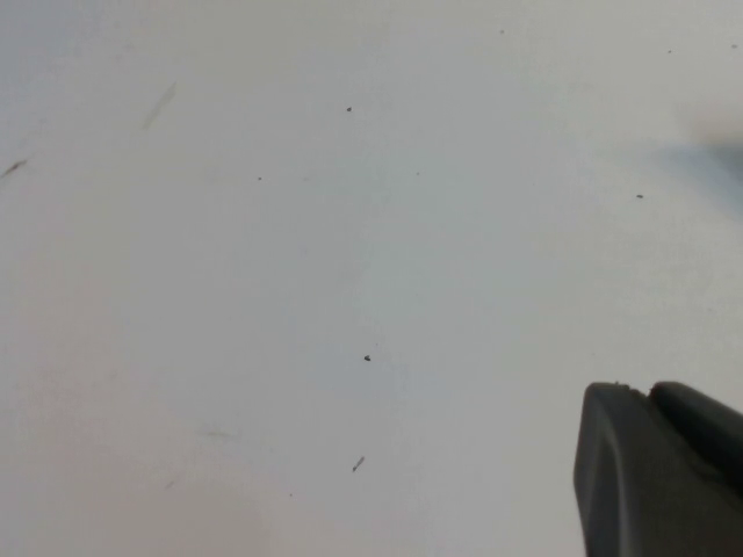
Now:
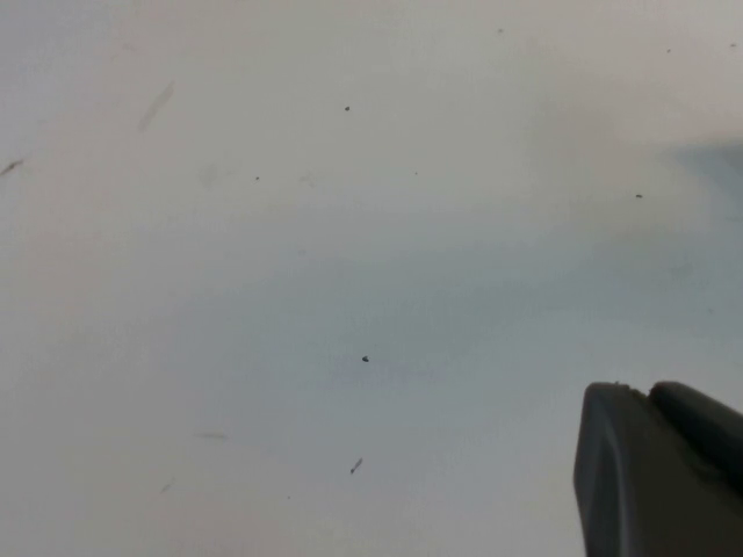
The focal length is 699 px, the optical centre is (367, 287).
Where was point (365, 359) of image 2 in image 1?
[367, 358]
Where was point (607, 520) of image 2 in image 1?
on the gripper
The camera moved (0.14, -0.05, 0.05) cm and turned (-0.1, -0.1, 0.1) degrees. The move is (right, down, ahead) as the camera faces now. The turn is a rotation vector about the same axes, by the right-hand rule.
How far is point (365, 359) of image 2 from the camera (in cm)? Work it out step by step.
Same point in image 1: (367, 358)
Lens distortion: small
Without the rotation = (367, 358) rotated by (0.1, 0.1, -0.1) degrees = (368, 357)
Shift in x = 368 − 365 = 3 px, too small to triangulate
Estimated depth ≈ 24.9 cm
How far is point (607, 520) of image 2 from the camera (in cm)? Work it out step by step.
Same point in image 1: it moves with the camera, so can't triangulate
Estimated depth ≈ 9.6 cm
